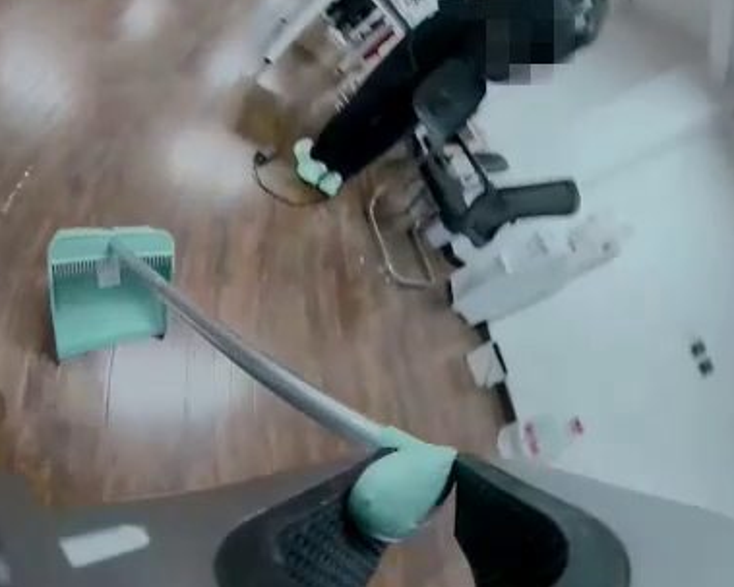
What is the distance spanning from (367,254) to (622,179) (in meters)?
1.58

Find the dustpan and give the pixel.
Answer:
[107,289]

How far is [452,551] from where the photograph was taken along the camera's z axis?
75.7 cm

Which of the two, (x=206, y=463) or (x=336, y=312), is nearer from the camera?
(x=206, y=463)

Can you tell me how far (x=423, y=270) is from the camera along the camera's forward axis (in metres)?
1.52

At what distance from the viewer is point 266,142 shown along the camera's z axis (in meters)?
1.07

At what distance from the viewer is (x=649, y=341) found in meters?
1.03

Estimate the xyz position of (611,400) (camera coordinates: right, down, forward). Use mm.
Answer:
(1197, 528, 1088)

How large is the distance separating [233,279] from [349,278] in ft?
1.41

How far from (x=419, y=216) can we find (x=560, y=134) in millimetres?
1135

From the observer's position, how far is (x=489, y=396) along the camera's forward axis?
4.694 ft

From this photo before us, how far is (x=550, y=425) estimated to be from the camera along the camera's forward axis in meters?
1.17

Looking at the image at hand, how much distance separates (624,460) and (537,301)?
98.9cm

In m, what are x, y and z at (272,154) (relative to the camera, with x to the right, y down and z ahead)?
(-0.366, -0.519, 1.073)

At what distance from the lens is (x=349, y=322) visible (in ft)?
3.21

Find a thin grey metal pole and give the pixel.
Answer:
[244,351]

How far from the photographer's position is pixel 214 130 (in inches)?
35.70

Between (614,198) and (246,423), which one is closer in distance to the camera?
(246,423)

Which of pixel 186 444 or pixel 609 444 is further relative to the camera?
pixel 609 444
